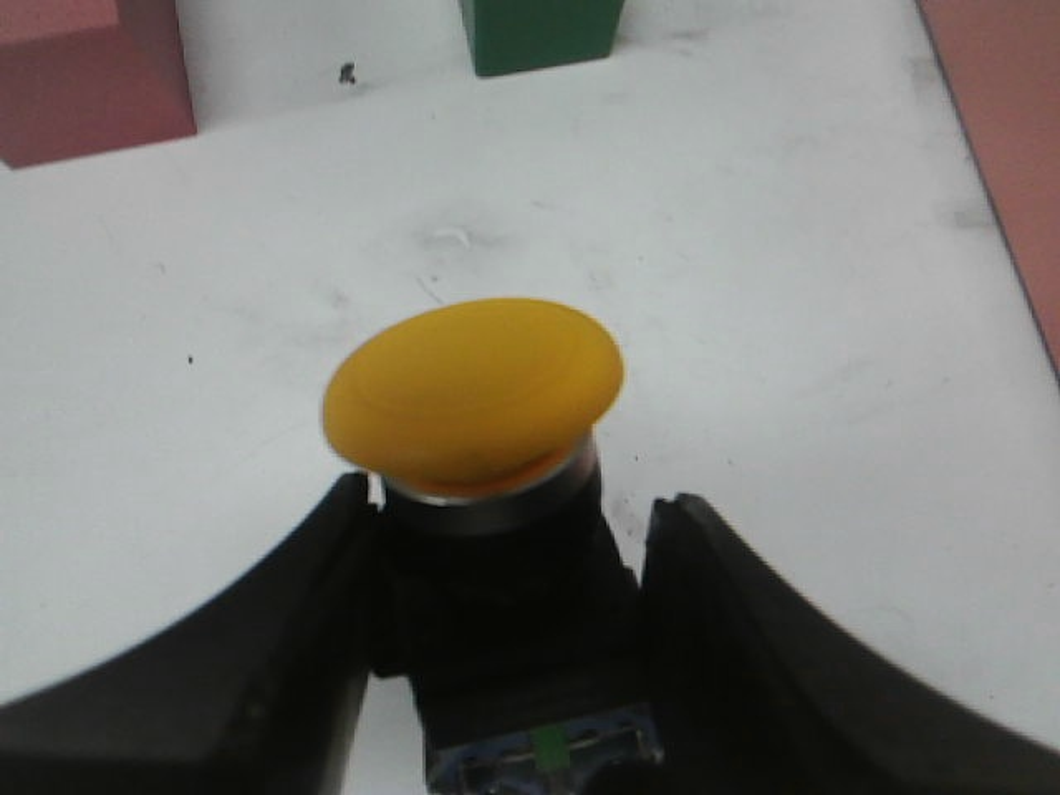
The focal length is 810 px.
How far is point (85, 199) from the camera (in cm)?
26.5
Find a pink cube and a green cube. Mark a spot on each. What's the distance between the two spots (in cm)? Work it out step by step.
Pink cube: pixel (93, 81), depth ≈ 23.2 cm
Green cube: pixel (514, 33), depth ≈ 26.0 cm
Difference in the image plane ≈ 12.1 cm
Depth difference = 26.0 - 23.2 = 2.8 cm
Distance = √(difference in the image plane² + depth difference²) = √(12.1² + 2.8²) = 12.4 cm
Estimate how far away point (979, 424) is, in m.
0.263
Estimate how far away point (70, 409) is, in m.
0.250
